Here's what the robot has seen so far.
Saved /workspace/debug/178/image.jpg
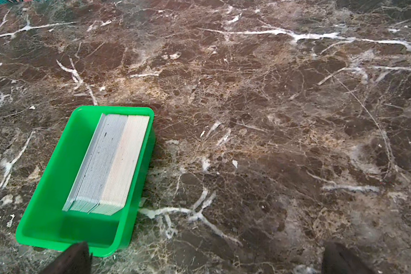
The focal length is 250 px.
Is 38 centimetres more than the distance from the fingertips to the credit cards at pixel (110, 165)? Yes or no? Yes.
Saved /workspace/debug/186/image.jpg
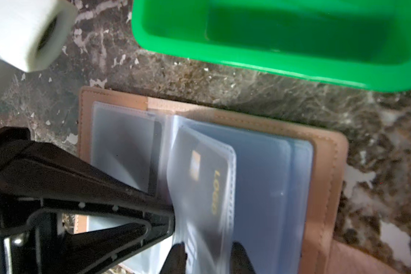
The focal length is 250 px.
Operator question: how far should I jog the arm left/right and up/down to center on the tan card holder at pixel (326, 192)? Right by 4.9 centimetres, then up by 2.0 centimetres.
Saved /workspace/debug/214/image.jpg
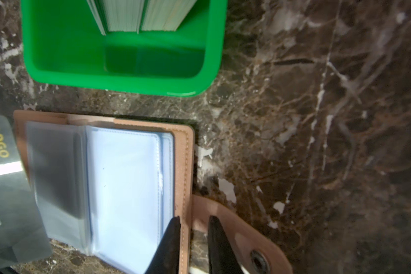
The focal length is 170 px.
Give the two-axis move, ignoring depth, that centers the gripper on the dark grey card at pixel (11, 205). Left by 10.2 centimetres, then up by 0.9 centimetres.
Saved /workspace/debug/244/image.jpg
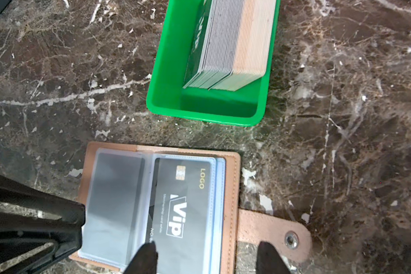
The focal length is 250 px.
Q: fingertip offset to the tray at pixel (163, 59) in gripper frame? Left by 3.2 centimetres, then up by 3.4 centimetres, then forward by 14.4 centimetres.
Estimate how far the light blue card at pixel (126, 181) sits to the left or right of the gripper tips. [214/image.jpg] Left by 4.2 centimetres.
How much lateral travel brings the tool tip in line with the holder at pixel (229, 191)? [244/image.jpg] Right by 2.2 centimetres.
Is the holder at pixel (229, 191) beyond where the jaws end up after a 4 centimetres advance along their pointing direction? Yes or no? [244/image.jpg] Yes.
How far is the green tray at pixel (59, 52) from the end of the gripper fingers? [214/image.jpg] Approx. 11.4 centimetres.
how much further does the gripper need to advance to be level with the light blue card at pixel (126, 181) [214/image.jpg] Approx. 2.3 centimetres.
